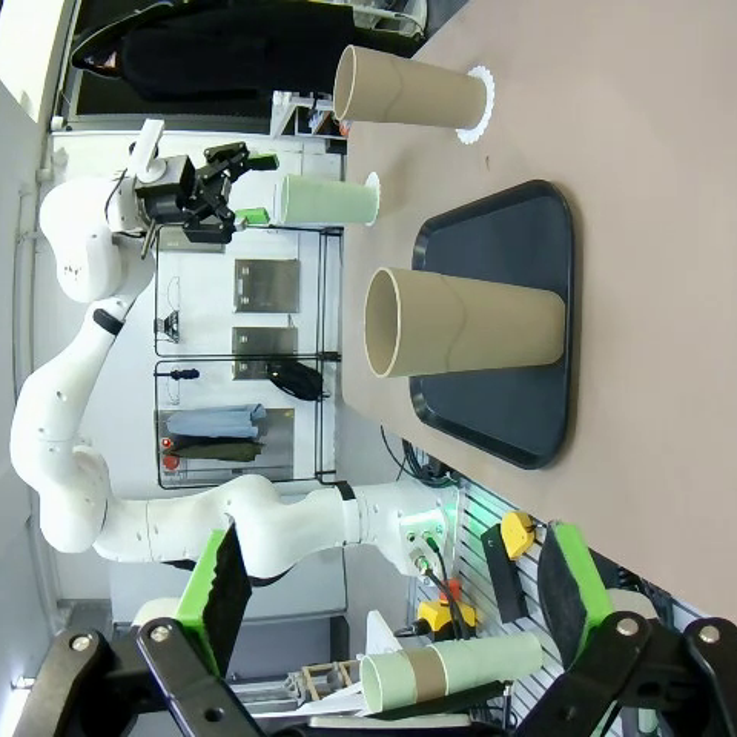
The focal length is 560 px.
1. I need the length of the tan cup @ <432, 323>. Measure in centimetres.
16.7 cm
2. Estimate the tan cup @ <432, 323>'s real width, not how big it looks in the image. Measure in centimetres.
7.2 cm
3. Which one is deeper in the image, the tan cup @ <432, 323> or the white coaster @ <469, 134>?
the white coaster
